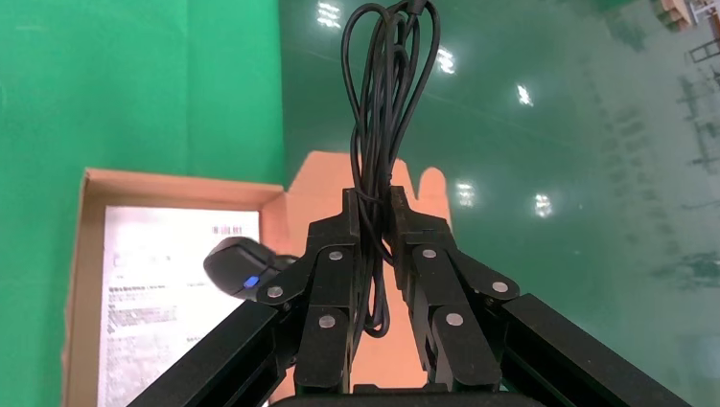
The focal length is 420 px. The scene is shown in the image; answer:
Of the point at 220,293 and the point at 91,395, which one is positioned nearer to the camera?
the point at 91,395

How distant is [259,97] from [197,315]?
0.867ft

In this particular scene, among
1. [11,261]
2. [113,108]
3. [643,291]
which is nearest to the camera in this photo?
[11,261]

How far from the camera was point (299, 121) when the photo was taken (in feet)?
1.766

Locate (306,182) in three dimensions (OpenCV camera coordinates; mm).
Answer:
(-56, -22, 435)

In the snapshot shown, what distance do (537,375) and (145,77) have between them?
0.456m

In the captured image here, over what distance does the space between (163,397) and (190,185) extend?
33.1 centimetres

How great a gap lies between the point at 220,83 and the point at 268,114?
6.6 centimetres

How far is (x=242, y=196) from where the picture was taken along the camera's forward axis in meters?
0.422

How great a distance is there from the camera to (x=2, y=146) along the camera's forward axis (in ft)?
1.101

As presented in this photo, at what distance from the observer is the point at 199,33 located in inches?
18.73

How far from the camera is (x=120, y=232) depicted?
1.217 feet

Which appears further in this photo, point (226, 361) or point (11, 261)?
point (11, 261)

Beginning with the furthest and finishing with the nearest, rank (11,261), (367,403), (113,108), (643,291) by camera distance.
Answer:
(643,291) > (113,108) > (11,261) > (367,403)

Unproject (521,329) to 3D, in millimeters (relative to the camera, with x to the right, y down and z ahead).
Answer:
(35, 27, 92)

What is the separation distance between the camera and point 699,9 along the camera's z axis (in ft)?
10.175

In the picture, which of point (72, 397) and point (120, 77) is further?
point (120, 77)

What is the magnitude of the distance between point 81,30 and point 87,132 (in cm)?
10.7

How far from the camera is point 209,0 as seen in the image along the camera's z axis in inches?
19.49

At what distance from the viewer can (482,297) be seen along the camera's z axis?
0.101m

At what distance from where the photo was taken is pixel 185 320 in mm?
390

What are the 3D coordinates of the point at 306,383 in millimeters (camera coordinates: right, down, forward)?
(-10, 32, 74)

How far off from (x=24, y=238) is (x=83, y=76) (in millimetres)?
162
